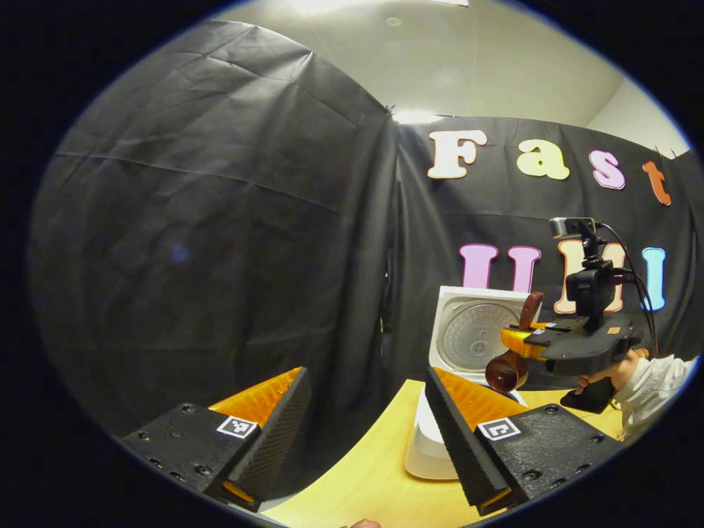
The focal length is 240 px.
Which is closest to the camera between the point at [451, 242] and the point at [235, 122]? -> The point at [235, 122].
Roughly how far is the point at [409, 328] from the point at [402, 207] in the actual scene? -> 615 mm.
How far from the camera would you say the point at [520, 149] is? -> 744 mm.
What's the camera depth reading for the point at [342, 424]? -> 837 mm.
